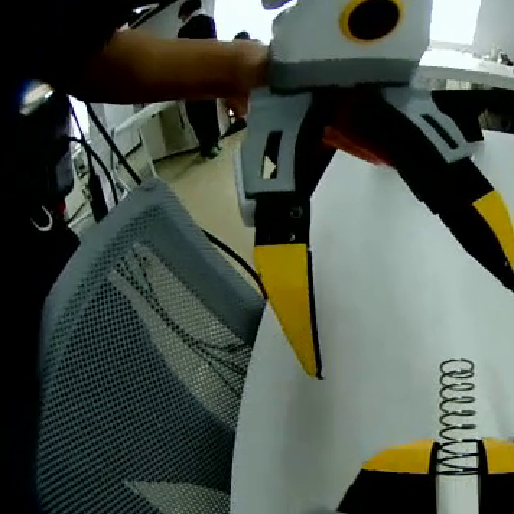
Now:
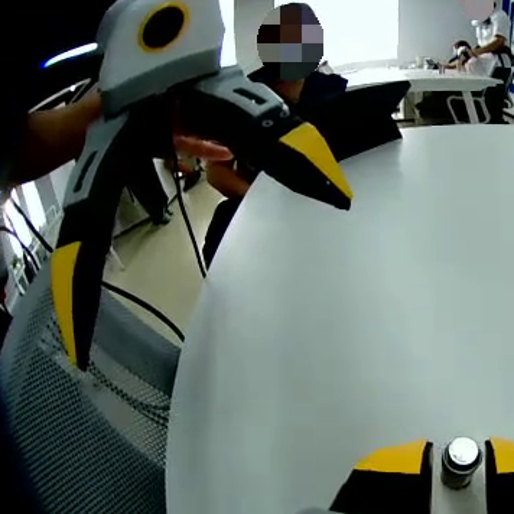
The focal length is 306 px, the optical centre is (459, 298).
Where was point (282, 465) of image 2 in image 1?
[372, 424]
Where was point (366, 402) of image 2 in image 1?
[451, 382]
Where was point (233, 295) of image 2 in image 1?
[325, 262]
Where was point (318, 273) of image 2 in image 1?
[412, 262]
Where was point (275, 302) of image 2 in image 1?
[370, 280]
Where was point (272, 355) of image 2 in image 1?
[368, 328]
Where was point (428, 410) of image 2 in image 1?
[499, 397]
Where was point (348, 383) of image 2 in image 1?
[438, 364]
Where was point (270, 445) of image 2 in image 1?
[363, 405]
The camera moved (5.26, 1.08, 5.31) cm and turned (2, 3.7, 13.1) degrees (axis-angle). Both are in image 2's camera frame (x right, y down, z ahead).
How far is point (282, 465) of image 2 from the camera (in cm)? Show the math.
Match in image 1: (372, 424)
Lens distortion: too large to triangulate
Depth ≈ 13.7 cm
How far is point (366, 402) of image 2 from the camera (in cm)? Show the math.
Match in image 1: (451, 382)
Lens distortion: too large to triangulate
Depth ≈ 17.3 cm
